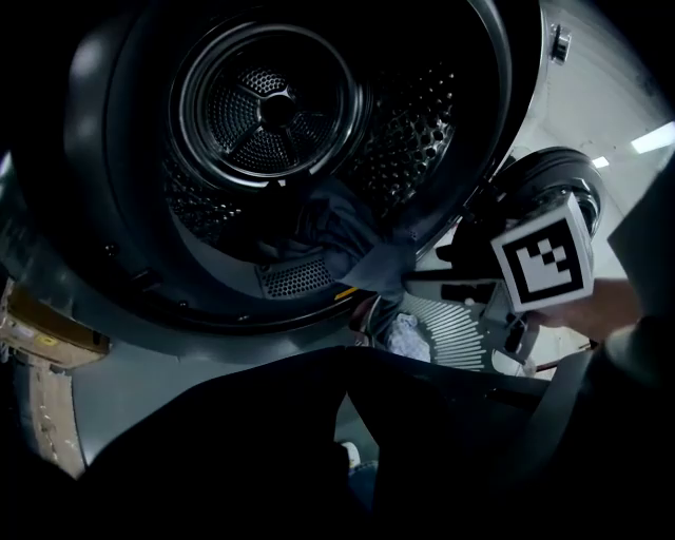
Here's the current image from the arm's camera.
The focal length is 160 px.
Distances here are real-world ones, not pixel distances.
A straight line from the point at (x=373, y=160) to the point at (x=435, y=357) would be 710 mm long.
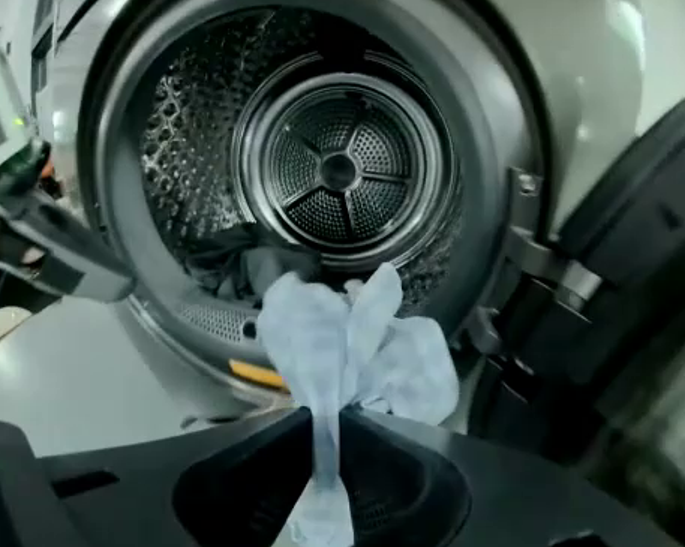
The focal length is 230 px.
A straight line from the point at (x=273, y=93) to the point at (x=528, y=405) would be 702 mm long.
